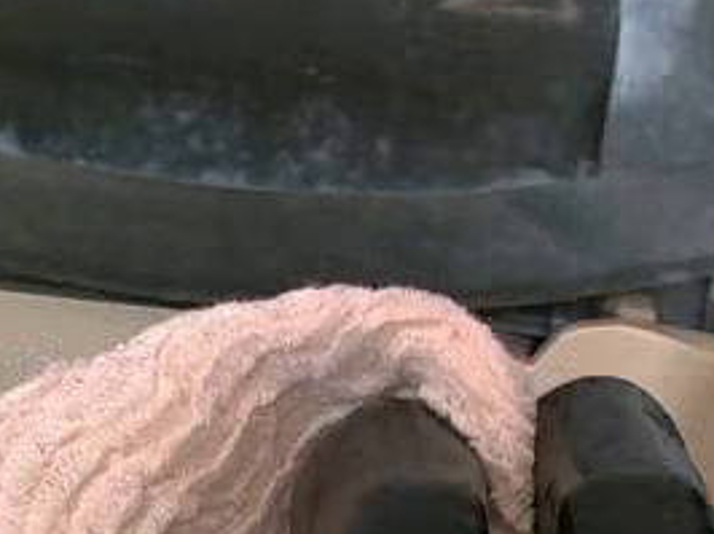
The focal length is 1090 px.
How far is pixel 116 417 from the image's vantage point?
0.280 feet

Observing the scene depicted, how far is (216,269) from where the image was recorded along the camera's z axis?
454 mm

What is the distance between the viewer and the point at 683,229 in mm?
437

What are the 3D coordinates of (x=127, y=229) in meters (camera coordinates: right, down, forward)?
(-0.094, -0.015, 0.456)

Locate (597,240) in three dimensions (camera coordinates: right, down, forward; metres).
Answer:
(0.098, -0.011, 0.441)

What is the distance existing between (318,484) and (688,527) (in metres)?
0.03

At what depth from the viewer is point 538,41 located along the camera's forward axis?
0.45 meters

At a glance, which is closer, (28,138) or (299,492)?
(299,492)

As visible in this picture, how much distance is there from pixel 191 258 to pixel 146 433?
1.228ft

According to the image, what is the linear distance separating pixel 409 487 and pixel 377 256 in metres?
0.38

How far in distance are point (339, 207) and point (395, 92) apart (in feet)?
0.18

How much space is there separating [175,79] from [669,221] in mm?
212

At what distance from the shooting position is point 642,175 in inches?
17.38

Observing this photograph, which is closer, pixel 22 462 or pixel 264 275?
pixel 22 462

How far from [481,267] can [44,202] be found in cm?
18.2

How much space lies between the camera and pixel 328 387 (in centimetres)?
8.5

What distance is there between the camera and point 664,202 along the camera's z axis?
0.44 m

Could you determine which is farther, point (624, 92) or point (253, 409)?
point (624, 92)

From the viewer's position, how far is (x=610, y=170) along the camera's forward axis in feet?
1.46

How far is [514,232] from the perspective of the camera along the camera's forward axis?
1.459ft

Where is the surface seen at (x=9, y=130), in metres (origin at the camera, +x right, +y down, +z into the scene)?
(-0.144, -0.056, 0.464)
